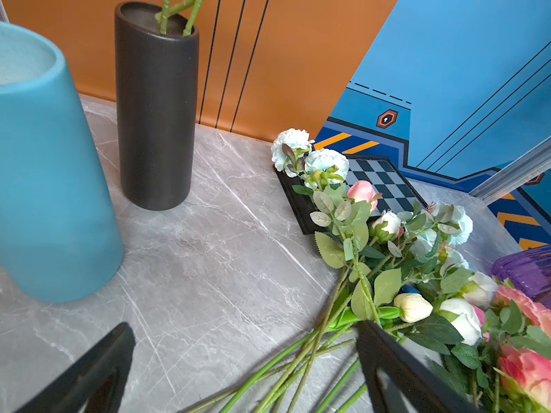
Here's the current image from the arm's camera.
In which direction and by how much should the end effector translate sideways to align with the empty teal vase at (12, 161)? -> 4.8 in left
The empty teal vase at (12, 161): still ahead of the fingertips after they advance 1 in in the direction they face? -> Yes
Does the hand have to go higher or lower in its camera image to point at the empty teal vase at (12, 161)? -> Up
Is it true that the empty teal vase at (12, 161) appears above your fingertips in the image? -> Yes
